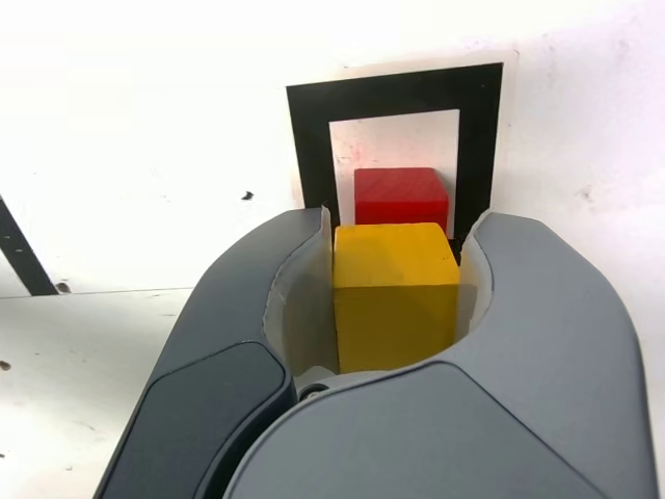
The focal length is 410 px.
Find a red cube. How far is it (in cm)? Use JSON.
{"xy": [400, 195], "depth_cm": 17.7}
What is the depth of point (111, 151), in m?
0.21
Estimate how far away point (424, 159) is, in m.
0.20
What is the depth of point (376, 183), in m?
0.19
